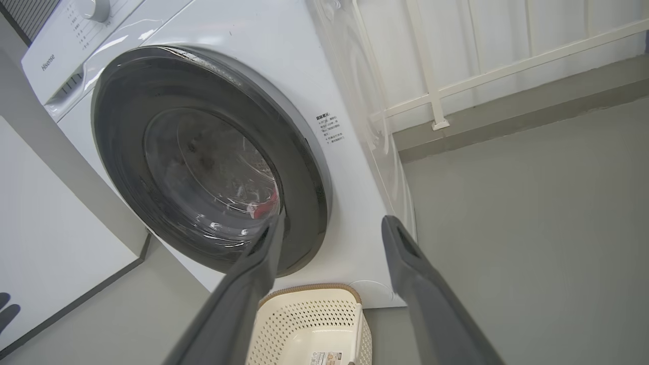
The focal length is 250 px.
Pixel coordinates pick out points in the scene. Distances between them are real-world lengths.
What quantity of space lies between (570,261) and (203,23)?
832 millimetres

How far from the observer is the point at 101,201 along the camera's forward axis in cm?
158.7

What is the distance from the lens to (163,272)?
1.41m

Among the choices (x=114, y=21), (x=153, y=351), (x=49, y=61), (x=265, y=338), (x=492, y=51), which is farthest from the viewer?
(x=492, y=51)

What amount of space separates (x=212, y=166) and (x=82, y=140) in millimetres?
271

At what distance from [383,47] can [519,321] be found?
1262mm

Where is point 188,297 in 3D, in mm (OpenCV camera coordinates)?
(-591, 413, 1077)

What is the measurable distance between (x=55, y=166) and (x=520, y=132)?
7.956 feet

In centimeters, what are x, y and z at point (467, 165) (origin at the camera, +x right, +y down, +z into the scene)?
(58.8, -15.7, 101.3)

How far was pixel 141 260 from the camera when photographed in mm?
1691

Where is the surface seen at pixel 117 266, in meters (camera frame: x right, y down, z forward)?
(-1.354, 0.414, 1.598)

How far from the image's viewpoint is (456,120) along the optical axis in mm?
1237

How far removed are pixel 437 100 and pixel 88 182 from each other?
2.13 meters

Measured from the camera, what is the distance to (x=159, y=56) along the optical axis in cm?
33.0

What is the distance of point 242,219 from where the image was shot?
63.5 centimetres

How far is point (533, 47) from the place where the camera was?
101.3 cm

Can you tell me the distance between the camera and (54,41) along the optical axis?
416 millimetres

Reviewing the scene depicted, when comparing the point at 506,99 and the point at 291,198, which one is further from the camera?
the point at 506,99

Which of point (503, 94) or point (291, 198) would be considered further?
point (503, 94)

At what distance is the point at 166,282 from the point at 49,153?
105.4 cm

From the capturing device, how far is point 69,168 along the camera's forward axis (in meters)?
1.47

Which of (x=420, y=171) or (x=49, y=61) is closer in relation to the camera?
(x=49, y=61)

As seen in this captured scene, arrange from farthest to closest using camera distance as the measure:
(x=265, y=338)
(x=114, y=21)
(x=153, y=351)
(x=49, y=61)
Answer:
(x=153, y=351) > (x=265, y=338) > (x=49, y=61) > (x=114, y=21)
